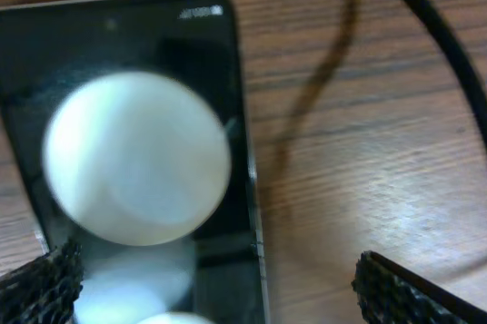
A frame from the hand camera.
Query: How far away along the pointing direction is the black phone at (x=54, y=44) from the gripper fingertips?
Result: The black phone at (x=54, y=44): 2.5 cm.
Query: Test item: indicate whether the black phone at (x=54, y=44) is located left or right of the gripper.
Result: Left, as far as I can tell.
